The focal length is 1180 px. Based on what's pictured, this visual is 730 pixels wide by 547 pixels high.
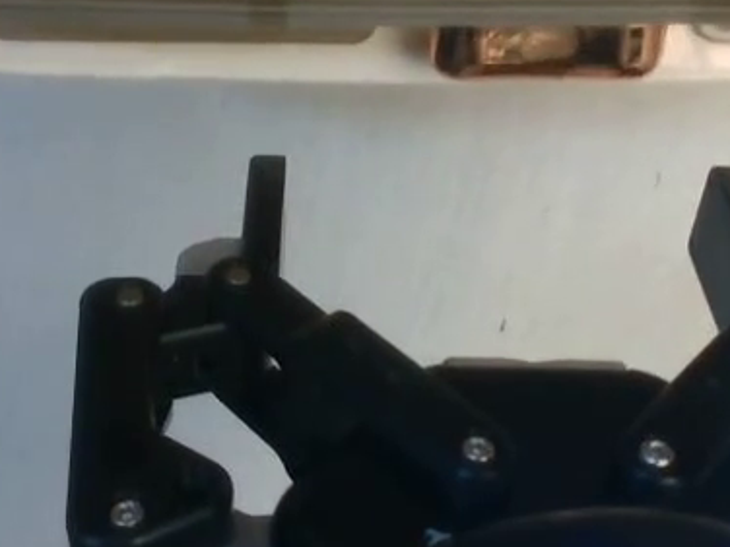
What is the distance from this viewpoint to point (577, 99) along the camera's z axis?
39.8 cm

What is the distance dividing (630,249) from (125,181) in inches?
6.93

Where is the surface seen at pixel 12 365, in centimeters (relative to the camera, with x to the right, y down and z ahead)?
(-13.0, 3.4, 43.0)

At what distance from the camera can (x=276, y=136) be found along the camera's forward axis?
0.402 metres

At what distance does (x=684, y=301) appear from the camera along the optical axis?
1.388ft

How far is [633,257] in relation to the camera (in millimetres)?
417

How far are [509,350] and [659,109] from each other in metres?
0.097

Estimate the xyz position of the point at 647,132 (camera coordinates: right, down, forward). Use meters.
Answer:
(0.094, -0.046, 0.403)

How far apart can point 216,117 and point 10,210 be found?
80mm

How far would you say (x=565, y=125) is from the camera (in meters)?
0.401

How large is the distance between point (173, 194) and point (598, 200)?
0.146 meters

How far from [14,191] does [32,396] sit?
0.259 feet

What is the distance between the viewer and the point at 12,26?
0.237 meters

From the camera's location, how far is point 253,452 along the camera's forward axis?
0.443 meters

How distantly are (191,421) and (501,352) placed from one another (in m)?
0.119

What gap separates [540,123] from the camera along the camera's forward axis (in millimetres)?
400

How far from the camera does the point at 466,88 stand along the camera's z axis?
39.5cm

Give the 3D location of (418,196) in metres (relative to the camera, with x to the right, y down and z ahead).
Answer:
(0.018, -0.026, 0.409)
